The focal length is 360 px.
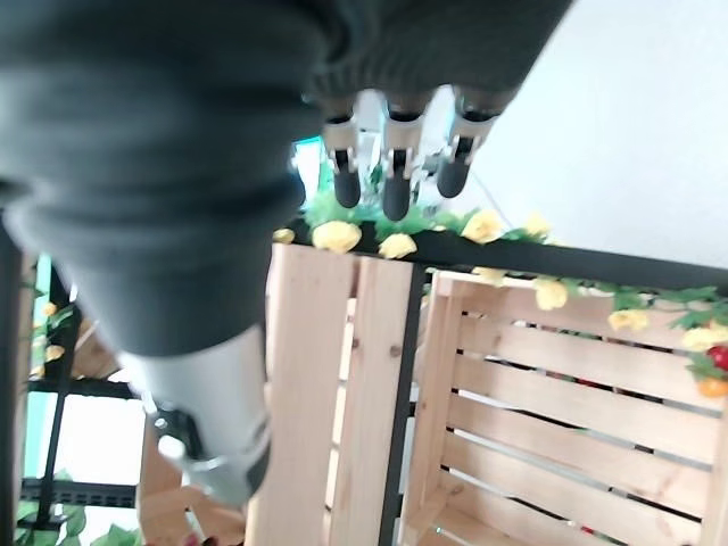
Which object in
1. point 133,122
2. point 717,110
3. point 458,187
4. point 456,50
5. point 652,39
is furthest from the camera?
point 652,39

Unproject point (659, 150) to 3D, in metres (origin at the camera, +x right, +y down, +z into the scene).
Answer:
(0.787, -0.352, 0.901)

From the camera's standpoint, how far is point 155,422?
83 millimetres

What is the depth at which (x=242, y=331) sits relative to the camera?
76mm

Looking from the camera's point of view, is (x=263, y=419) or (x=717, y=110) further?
(x=717, y=110)

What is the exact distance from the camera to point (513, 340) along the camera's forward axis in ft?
2.16

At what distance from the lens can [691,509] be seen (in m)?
0.49

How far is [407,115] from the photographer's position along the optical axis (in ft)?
0.43

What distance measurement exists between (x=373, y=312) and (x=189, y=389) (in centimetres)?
25.4

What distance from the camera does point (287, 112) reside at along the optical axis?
0.06 m

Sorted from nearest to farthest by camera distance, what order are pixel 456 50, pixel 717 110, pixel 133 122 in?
pixel 133 122
pixel 456 50
pixel 717 110

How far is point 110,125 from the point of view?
46 mm

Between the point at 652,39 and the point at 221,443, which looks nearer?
the point at 221,443

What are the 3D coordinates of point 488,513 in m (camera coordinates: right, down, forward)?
(0.261, 0.411, 0.663)

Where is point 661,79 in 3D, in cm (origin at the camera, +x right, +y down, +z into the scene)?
(80.4, -54.0, 90.6)

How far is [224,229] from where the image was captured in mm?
60

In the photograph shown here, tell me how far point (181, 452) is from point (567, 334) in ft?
2.18

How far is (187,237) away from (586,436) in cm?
70.9

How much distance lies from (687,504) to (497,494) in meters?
0.27

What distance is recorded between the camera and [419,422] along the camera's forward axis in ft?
2.14

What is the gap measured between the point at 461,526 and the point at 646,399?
378mm

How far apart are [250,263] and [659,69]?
1301 millimetres

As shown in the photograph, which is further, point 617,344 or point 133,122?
point 617,344
